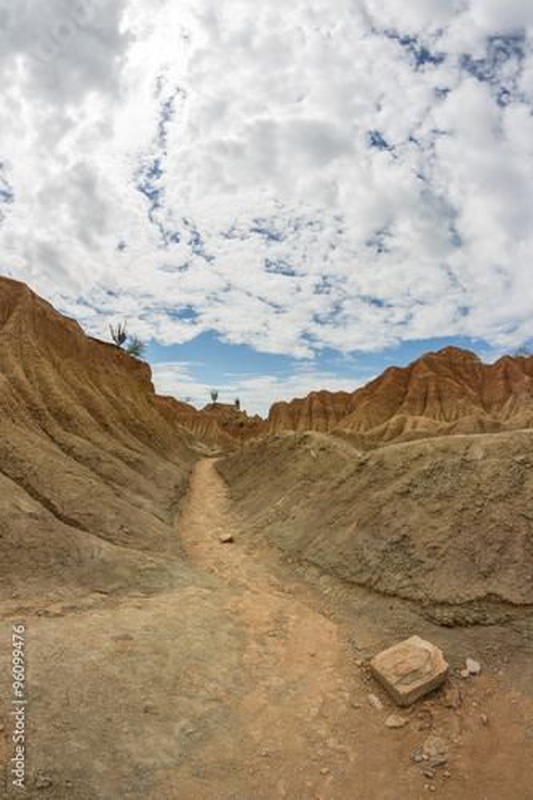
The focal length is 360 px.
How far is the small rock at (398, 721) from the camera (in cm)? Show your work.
Edge pixels: (385, 720), (407, 722)
True span ~ 29.6 cm
Apparent span = sqrt((407 - 385)**2 + (722 - 720)**2) = 22 px
Depth = focal length * true span / apparent span = 360 * 29.6 / 22 = 484.4 cm
